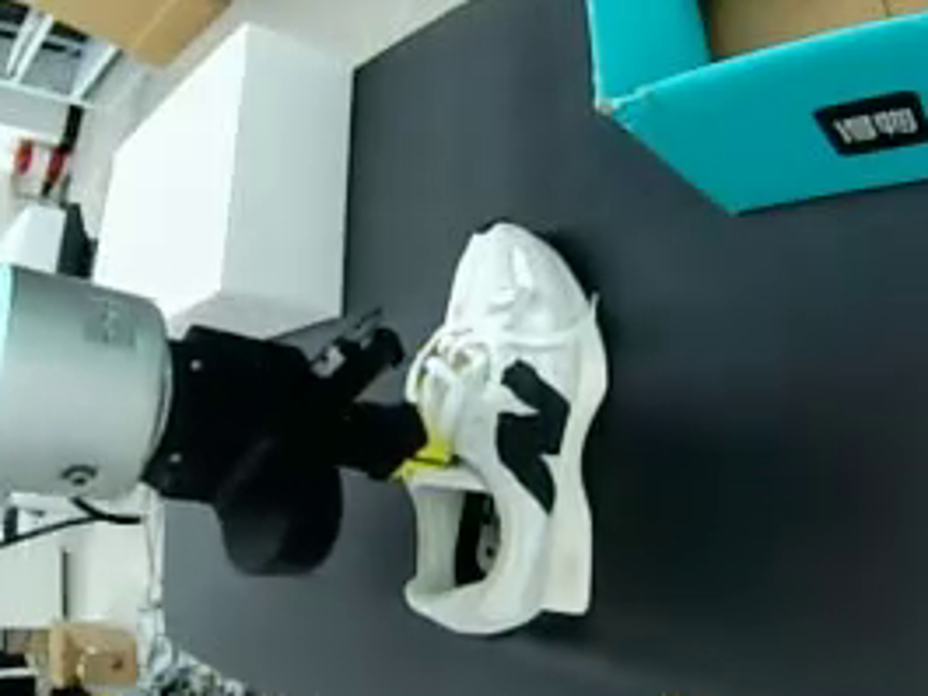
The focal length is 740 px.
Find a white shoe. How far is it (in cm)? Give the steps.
Position in the image: (509, 382)
Opposite edges: (507, 225), (507, 627)
Apparent size = 627 − 225 = 402 px
Real size ≈ 27.5 cm
Depth = focal length × real size / apparent size = 740 × 27.5 / 402 = 50.6 cm
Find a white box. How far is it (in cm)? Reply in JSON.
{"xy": [229, 187], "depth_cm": 64.4}
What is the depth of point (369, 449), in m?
0.412
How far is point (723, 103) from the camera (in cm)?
29.9
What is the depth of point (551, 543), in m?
0.483
